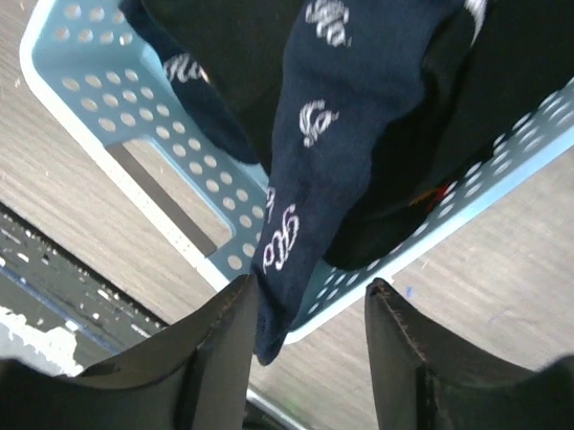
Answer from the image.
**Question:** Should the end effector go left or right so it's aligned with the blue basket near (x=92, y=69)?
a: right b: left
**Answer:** b

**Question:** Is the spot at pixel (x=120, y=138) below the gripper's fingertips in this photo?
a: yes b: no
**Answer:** b

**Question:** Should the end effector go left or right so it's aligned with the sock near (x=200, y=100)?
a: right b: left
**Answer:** b

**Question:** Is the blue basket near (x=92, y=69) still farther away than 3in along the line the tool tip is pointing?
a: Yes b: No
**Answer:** a

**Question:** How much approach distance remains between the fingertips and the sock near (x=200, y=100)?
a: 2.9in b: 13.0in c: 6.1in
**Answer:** c

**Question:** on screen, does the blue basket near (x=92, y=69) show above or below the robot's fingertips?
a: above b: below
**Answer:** a

